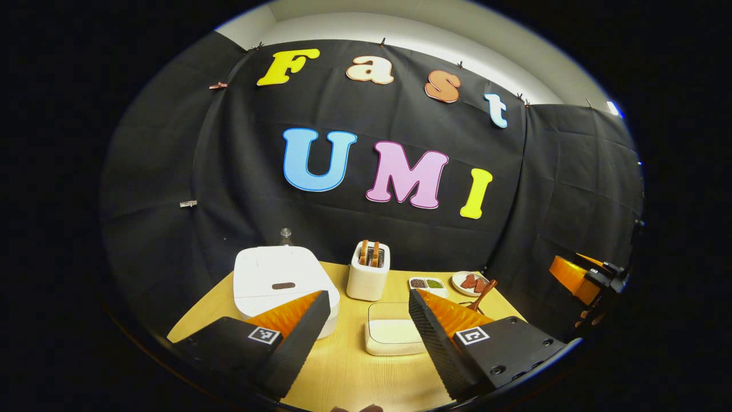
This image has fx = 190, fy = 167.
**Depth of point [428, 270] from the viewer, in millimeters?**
854mm.

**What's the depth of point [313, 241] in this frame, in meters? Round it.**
Maybe 0.80m.

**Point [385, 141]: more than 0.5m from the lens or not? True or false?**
true

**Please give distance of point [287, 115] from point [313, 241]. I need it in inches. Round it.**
Looks like 27in.

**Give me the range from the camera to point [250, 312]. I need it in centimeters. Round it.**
Roughly 23cm from the viewpoint.

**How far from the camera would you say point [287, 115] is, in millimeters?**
Roughly 680mm.

